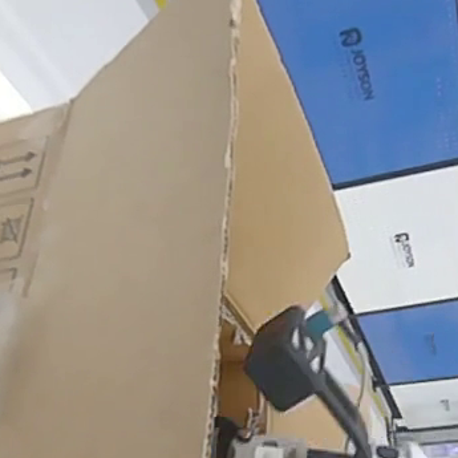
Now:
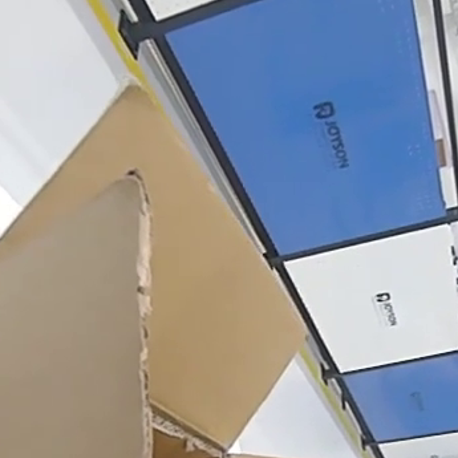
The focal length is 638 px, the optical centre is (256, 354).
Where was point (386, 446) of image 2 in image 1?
[397, 389]
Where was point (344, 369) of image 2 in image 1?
[358, 310]
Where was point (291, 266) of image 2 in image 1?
hidden
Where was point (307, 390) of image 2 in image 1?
hidden
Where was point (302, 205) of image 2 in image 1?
[323, 138]
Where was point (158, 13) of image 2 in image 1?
out of view
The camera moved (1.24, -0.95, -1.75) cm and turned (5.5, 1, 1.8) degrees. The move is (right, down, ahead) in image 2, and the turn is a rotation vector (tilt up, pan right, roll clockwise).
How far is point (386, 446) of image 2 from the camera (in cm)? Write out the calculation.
Same point in image 1: (397, 389)
Lens distortion: small
Without the rotation = (397, 389) rotated by (-5.5, -1, -1.8) degrees = (389, 446)
Shift in x = 389 - 386 = 3 px, too small to triangulate
Estimated depth ≈ 518.2 cm
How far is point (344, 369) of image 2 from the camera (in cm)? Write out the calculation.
Same point in image 1: (358, 310)
Lens distortion: small
Without the rotation = (358, 310) rotated by (-5.5, -1, -1.8) degrees = (346, 368)
Shift in x = 346 - 344 = 2 px, too small to triangulate
Estimated depth ≈ 421.3 cm
